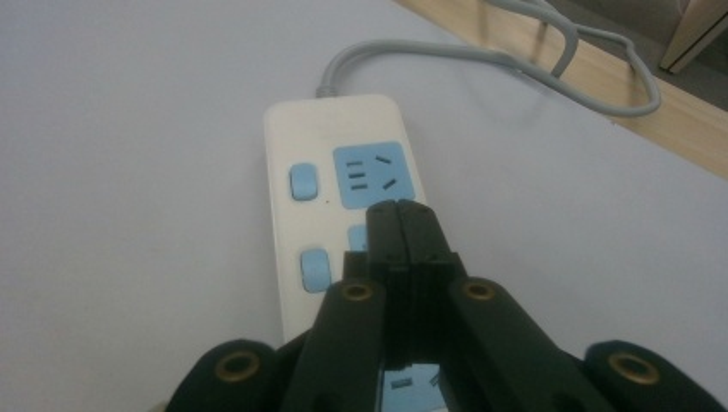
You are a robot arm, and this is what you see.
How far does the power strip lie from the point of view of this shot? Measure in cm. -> 17.7 centimeters
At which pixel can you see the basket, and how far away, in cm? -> No basket in this image
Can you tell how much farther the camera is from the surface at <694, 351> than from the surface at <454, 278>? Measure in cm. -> 10.3 centimeters
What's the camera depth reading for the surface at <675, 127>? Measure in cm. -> 28.2 centimeters
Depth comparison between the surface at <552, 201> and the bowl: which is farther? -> Not in the image
